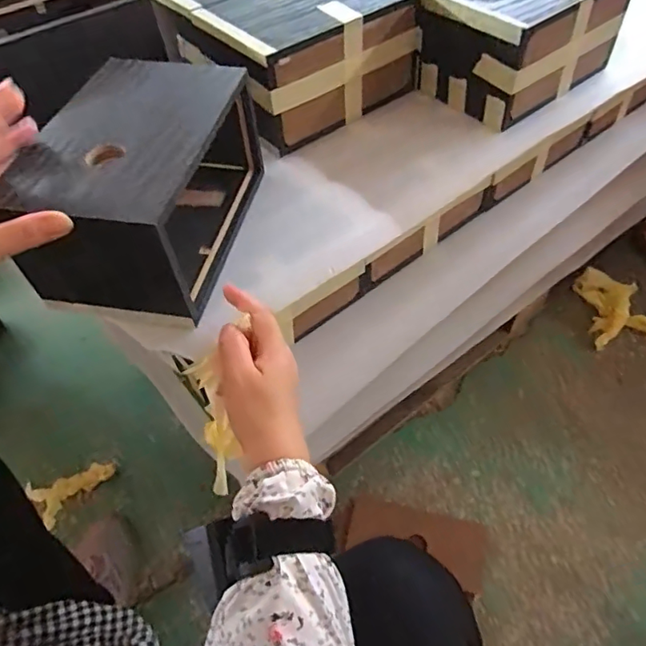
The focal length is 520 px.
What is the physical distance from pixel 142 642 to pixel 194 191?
407 mm

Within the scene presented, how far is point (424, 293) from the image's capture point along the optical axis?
0.577 m

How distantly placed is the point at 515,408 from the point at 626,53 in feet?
1.856

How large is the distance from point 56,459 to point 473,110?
2.748ft

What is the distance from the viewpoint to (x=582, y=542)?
2.445ft

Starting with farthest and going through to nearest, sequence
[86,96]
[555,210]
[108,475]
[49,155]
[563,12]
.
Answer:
[108,475], [555,210], [563,12], [86,96], [49,155]

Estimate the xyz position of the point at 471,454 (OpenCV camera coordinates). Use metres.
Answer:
(0.254, 0.223, 0.864)

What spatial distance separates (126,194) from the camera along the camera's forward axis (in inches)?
14.88

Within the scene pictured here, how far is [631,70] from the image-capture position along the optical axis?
2.169 feet

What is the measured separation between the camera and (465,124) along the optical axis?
0.606 meters

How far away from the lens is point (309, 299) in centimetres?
53.5

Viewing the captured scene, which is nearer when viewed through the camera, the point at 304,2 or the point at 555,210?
the point at 304,2

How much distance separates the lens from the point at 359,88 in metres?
0.603

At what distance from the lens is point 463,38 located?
0.571 m

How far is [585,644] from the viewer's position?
0.684 m

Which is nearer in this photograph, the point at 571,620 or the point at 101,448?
the point at 571,620

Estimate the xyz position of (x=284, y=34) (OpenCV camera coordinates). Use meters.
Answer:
(-0.037, -0.286, 0.524)

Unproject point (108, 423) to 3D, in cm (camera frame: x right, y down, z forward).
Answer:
(-37.5, 17.7, 93.5)

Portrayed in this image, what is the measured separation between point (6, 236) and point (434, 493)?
26.82 inches

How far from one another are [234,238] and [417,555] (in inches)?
12.60

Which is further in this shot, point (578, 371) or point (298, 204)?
point (578, 371)

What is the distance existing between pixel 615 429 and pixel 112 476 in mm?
824

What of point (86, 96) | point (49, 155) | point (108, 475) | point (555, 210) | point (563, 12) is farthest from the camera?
point (108, 475)
